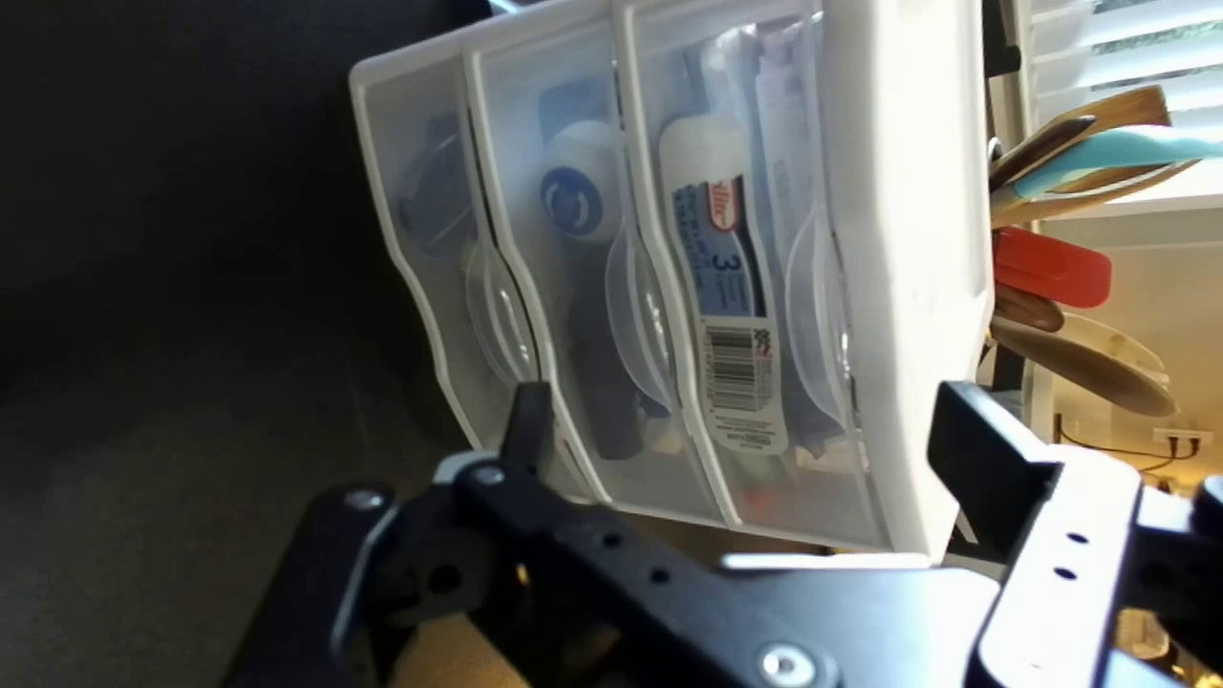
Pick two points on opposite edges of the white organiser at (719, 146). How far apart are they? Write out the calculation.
Physical size ≈ 25.1 cm
Edge pixels: (405, 278), (990, 278)
Apparent size = 990 - 405 = 585 px
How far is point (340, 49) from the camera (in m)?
0.239
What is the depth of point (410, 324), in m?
0.264
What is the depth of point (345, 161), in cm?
24.2
